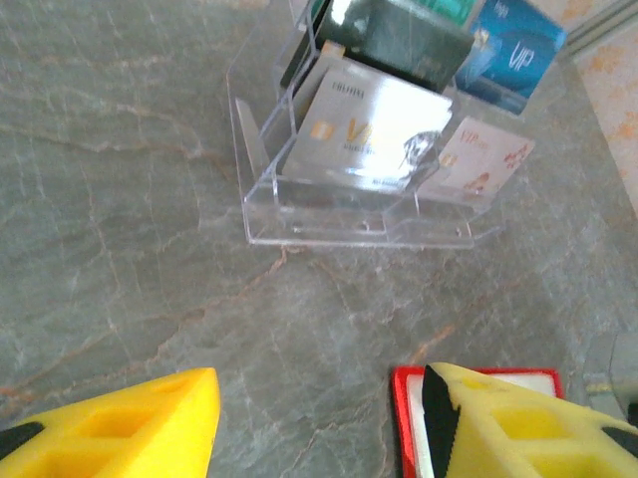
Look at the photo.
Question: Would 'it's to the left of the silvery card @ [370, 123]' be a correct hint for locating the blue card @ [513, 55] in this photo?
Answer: no

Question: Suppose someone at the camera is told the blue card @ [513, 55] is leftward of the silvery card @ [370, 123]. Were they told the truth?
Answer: no

